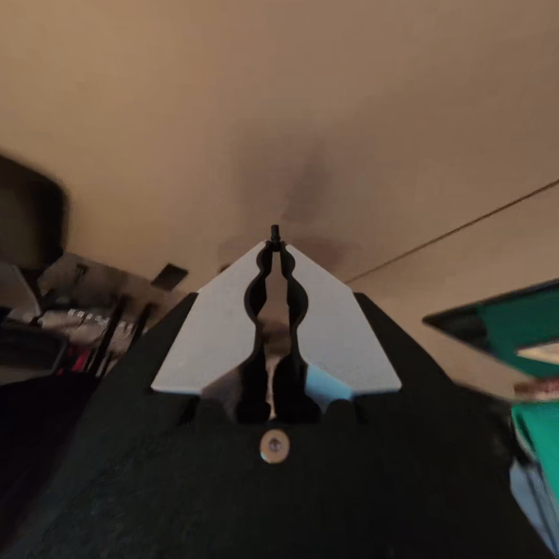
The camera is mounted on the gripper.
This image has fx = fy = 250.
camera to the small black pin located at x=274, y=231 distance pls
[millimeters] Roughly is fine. 145
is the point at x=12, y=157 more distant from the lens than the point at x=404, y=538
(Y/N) Y
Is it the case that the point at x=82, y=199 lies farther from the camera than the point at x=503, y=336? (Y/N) N
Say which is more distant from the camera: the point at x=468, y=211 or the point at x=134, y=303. point at x=134, y=303
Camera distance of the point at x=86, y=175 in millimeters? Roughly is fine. 139
